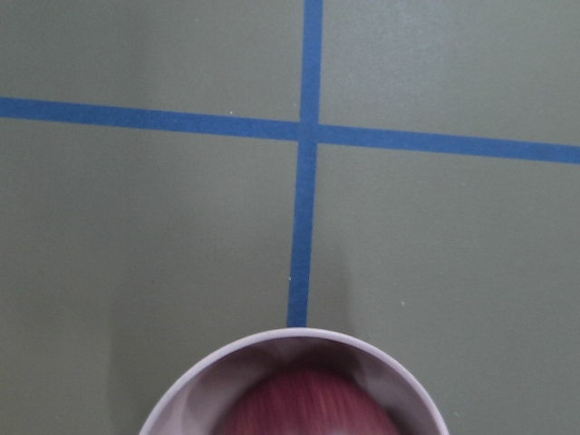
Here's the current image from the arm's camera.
When the point at <530, 163> and the point at <49, 345> are compared by camera distance, the farther is the point at <530, 163>.
The direct distance between the point at <452, 409> and the point at <54, 57> works out to 265 mm.
The estimated depth of the point at <460, 234> from the camera is 219 mm.
The point at <18, 110> appears at a camera distance of 204 mm.
